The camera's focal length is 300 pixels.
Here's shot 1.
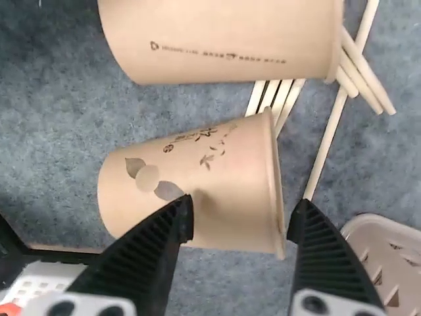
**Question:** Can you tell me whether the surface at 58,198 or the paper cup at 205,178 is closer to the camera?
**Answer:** paper cup at 205,178

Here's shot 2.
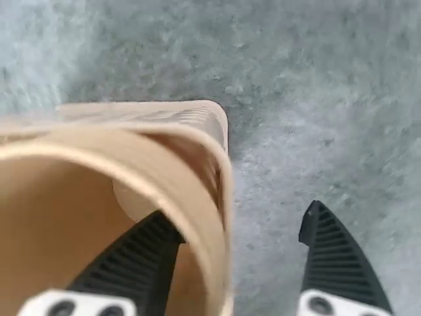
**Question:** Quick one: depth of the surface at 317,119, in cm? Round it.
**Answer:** 24

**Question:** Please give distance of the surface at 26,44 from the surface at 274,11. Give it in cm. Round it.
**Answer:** 20

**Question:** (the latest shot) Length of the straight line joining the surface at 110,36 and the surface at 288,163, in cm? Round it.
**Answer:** 17

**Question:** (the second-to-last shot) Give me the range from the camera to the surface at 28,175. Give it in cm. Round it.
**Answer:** 19

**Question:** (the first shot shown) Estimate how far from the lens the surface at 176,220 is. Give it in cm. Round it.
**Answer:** 11

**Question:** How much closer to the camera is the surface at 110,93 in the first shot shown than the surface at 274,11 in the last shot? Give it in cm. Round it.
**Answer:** 5

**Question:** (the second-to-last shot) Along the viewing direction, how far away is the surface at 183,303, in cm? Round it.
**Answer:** 23

